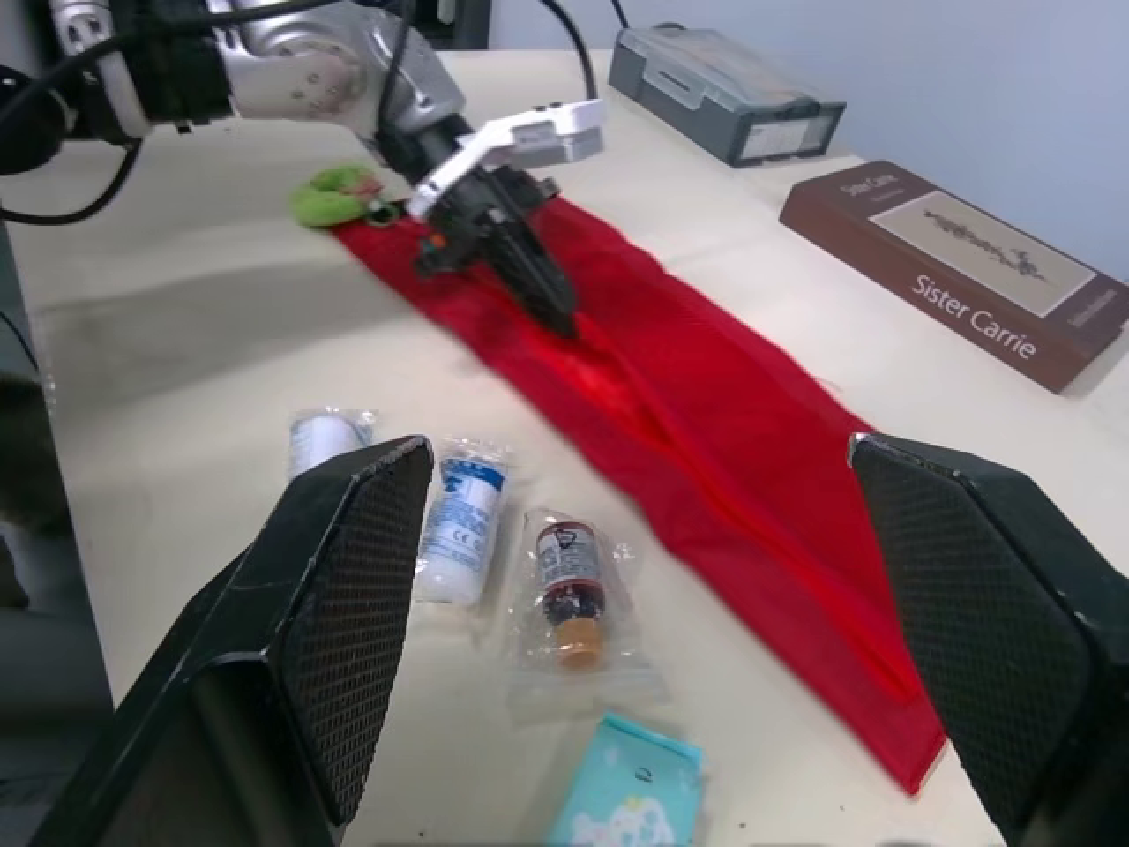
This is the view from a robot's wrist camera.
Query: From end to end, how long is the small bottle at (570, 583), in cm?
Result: 6.4
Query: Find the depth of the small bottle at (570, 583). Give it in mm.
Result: 297
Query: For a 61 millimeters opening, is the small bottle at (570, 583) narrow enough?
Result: yes
